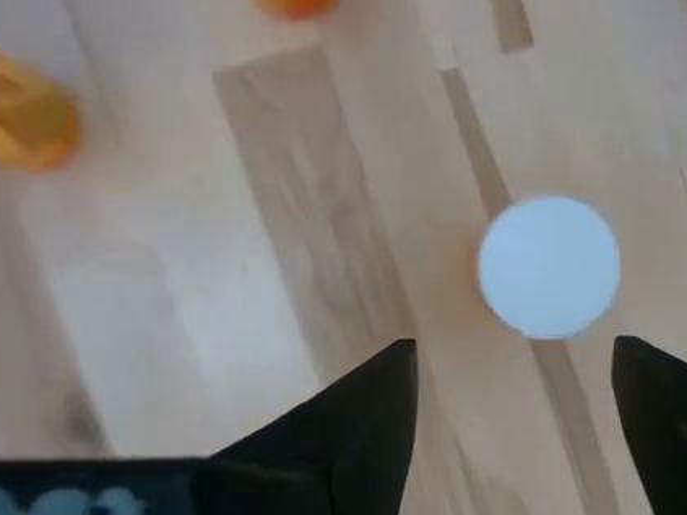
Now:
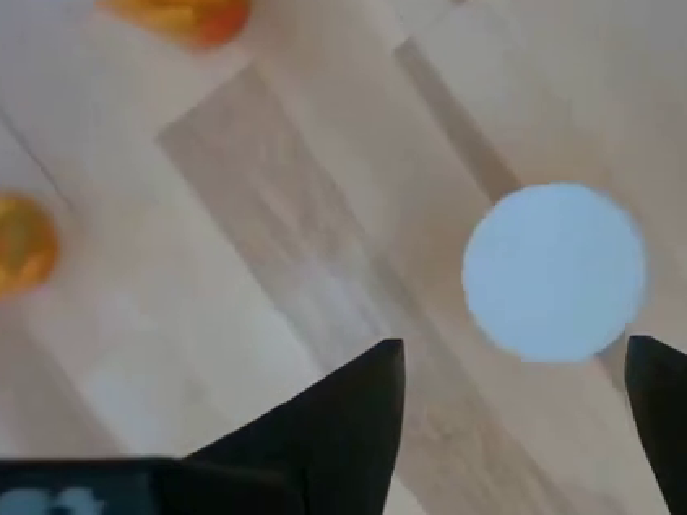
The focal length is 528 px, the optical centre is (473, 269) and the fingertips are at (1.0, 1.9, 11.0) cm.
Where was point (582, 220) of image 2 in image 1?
[582, 231]
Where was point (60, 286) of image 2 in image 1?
[70, 179]
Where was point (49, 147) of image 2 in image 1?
[107, 53]
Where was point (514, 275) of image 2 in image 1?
[522, 259]
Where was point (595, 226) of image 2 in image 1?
[590, 239]
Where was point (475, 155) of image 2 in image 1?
[482, 173]
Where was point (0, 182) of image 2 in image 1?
[44, 69]
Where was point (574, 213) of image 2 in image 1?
[576, 226]
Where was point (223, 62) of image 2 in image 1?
[294, 32]
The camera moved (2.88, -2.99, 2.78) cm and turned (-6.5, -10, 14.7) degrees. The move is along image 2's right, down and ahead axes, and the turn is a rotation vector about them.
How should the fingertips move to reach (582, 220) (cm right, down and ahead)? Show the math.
In image 1: (582, 231)
Lens distortion: small
With the camera's turn undone = (582, 231) rotated by (6.5, 10, -14.7) degrees = (662, 126)
Disparity in y = 126 − 220 = -94 px
Pixels from centre = 126 − 269 = -143 px
Depth = (focal length × move down − pixels from centre × move ahead) ÷ disparity = (528 × (-2.99) − (-143) × 2.78) ÷ (-94) = (-1578.72 − (-397.54)) ÷ (-94) = -1181.18 ÷ (-94) = 12.6 cm
Right of the camera = (x − centre x) × depth ÷ focal length = (582 − 473) × 12.6 ÷ 528 = 2.6 cm
Down from the camera = (y − centre y) × depth ÷ focal length = (220 − 269) × 12.6 ÷ 528 = -1.2 cm
From the fingertips = (right, down, depth) − fingertips = (2.6, -1.2, 12.6) − (1.0, 1.9, 11.0) = (1.6, -3.1, 1.6) cm
Is that point where the fingertips would close? no
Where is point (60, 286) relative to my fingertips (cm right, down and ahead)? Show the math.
In image 1: (70, 179)
Lens distortion: small
With the camera's turn undone = (70, 179) rotated by (6.5, 10, -14.7) degrees = (179, 215)
Disparity in x = 179 − 60 = 119 px
Pixels from centre = 179 − 473 = -294 px
Depth = (focal length × move right − pixels from centre × move ahead) ÷ disparity = (528 × 2.88 − (-294) × 2.78) ÷ 119 = (1520.64 − (-817.32)) ÷ 119 = 2337.96 ÷ 119 = 19.6 cm
Right of the camera ≈ -15.5 cm
Down from the camera ≈ 0.6 cm
From the fingertips = (right, down, depth) − fingertips = (-15.5, 0.6, 19.6) − (1.0, 1.9, 11.0) = (-16.5, -1.3, 8.6) cm
Is that point where the fingertips would close? no
